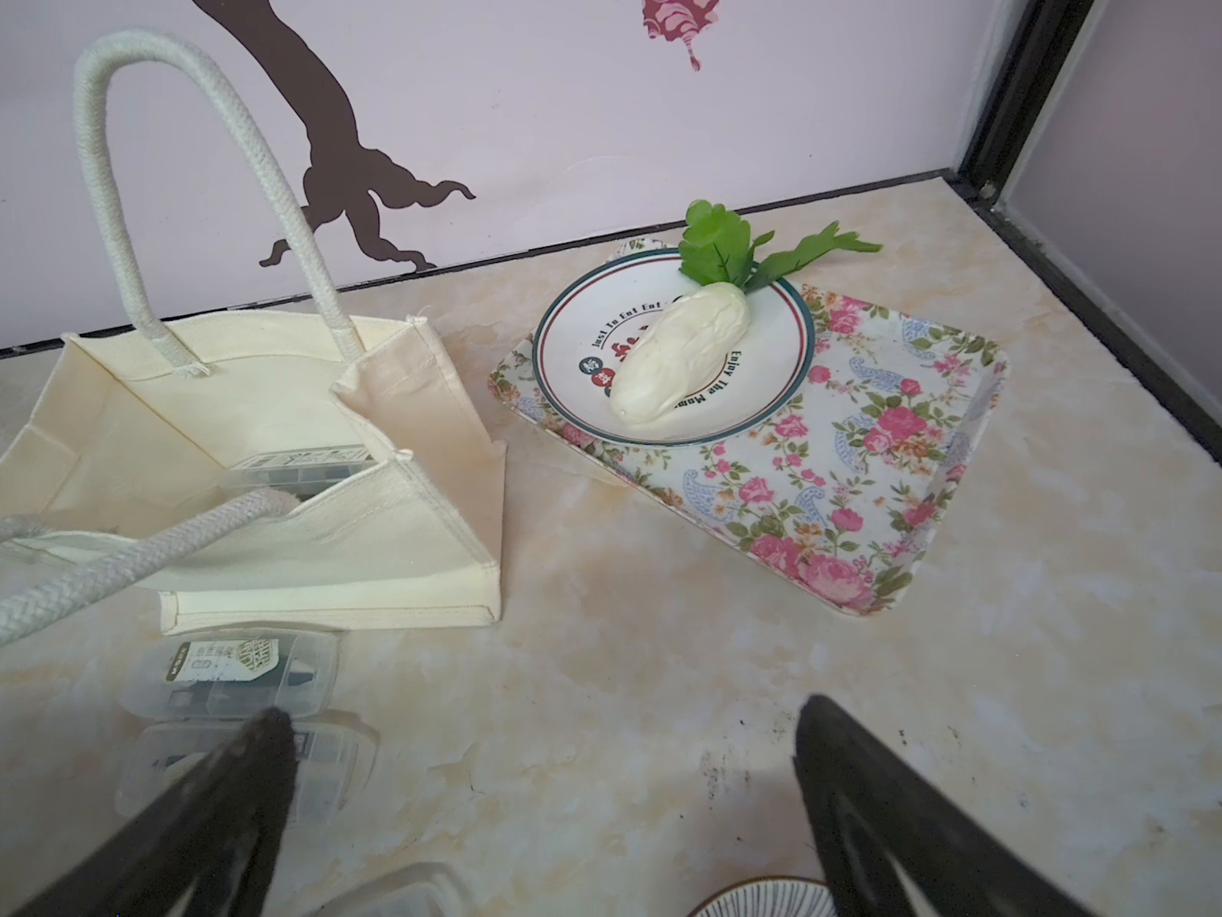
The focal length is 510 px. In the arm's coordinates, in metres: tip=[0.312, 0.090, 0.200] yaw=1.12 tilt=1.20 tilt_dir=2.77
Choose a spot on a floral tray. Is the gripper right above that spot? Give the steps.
Floral tray: pixel (902, 475)
Spot straight below the gripper: (637, 852)
Error right in the image ≈ 0.178 m
Error up in the image ≈ 0.167 m
Image right, in the arm's axes = (cos(yaw), sin(yaw)) = (cos(1.12), sin(1.12)) = (0.436, 0.900)
Image up, in the arm's axes = (-sin(yaw), cos(yaw)) = (-0.900, 0.436)
Move = error right * image right + error up * image up = 0.178 * (0.436, 0.900) + 0.167 * (-0.900, 0.436) = (-0.073, 0.233) m
New position = tip + move = (0.312, 0.090) + (-0.073, 0.233) = (0.239, 0.323) m
Distance to move = sqrt((-0.073)^2 + 0.233^2) = 0.244 m
Lined up (within 0.02 m)? 0.244 >= 0.02, so no
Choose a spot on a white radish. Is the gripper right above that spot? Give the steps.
White radish: pixel (679, 348)
Spot straight below the gripper: (637, 852)
Error right in the image ≈ 0.059 m
Error up in the image ≈ 0.241 m
Image right, in the arm's axes = (cos(yaw), sin(yaw)) = (cos(1.12), sin(1.12)) = (0.436, 0.900)
Image up, in the arm's axes = (-sin(yaw), cos(yaw)) = (-0.900, 0.436)
Move = error right * image right + error up * image up = 0.059 * (0.436, 0.900) + 0.241 * (-0.900, 0.436) = (-0.191, 0.158) m
New position = tip + move = (0.312, 0.090) + (-0.191, 0.158) = (0.121, 0.248) m
Distance to move = sqrt((-0.191)^2 + 0.158^2) = 0.248 m
Lined up (within 0.02 m)? 0.248 >= 0.02, so no
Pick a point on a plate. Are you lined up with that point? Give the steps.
Plate: pixel (767, 383)
Spot straight below the gripper: (637, 852)
Error right in the image ≈ 0.115 m
Error up in the image ≈ 0.232 m
Image right, in the arm's axes = (cos(yaw), sin(yaw)) = (cos(1.12), sin(1.12)) = (0.436, 0.900)
Image up, in the arm's axes = (-sin(yaw), cos(yaw)) = (-0.900, 0.436)
Move = error right * image right + error up * image up = 0.115 * (0.436, 0.900) + 0.232 * (-0.900, 0.436) = (-0.159, 0.205) m
New position = tip + move = (0.312, 0.090) + (-0.159, 0.205) = (0.153, 0.295) m
Distance to move = sqrt((-0.159)^2 + 0.205^2) = 0.259 m
Lined up (within 0.02 m)? 0.259 >= 0.02, so no
